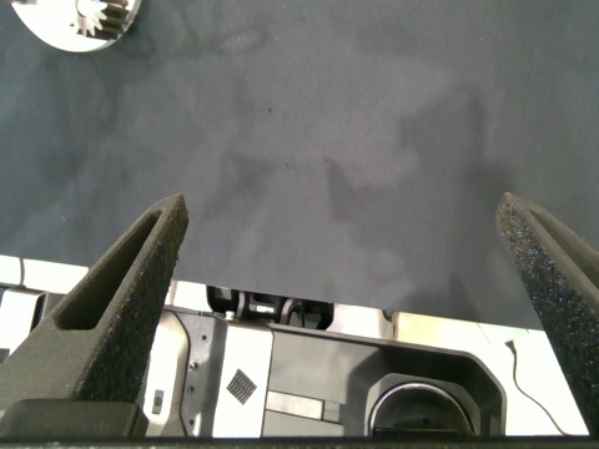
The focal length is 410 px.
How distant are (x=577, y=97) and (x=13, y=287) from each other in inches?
24.37

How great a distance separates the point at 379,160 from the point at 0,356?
0.508 meters

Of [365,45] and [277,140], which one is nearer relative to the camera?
[365,45]

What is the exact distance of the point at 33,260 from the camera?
432mm

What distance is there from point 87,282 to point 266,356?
0.356 m

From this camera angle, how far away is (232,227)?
1.159 ft

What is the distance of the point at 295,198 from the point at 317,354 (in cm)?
17.4

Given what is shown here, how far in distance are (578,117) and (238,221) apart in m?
0.259

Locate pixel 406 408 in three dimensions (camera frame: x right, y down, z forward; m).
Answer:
(0.096, 0.165, 0.360)

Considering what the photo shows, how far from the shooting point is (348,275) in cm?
33.4

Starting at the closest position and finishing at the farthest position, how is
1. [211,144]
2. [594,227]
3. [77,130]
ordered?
[594,227] < [211,144] < [77,130]

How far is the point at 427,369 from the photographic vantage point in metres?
0.380

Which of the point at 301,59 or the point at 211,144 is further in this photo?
the point at 211,144

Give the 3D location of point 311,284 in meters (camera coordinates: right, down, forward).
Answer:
(0.010, 0.052, 0.347)

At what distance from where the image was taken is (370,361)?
39.5cm

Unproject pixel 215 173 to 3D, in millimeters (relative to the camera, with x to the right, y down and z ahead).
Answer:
(-71, -43, 344)

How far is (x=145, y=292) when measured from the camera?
0.094 metres

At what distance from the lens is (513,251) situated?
0.384 ft

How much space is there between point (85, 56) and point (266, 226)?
0.702ft

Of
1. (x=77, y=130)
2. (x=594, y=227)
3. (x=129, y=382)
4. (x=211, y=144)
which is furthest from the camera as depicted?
(x=77, y=130)

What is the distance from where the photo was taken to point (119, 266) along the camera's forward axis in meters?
0.095

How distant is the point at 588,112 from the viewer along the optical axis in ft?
0.838

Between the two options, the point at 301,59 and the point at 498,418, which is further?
the point at 498,418
